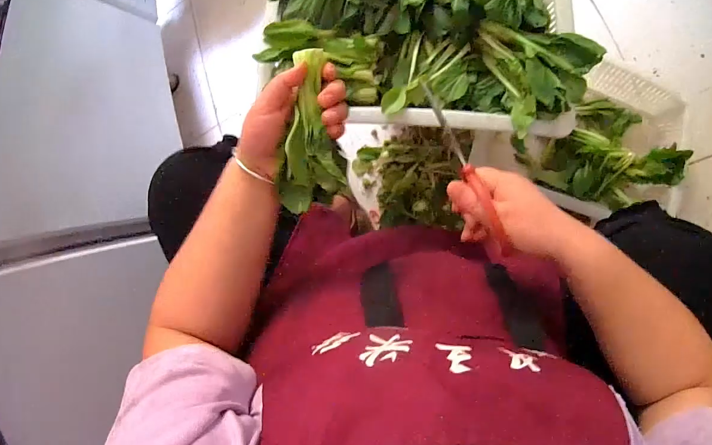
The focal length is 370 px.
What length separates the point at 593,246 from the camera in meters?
0.26

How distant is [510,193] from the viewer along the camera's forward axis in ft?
0.96

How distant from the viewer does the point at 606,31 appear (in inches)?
25.99

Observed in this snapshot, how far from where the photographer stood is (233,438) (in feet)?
0.51

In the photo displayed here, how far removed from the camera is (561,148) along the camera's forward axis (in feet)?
2.24

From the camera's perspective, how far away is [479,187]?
0.29 meters

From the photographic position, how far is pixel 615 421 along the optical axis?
160mm

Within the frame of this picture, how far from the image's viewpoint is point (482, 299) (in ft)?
1.12

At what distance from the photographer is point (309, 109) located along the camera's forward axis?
0.31 metres

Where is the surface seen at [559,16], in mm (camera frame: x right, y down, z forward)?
(269, -295, 394)
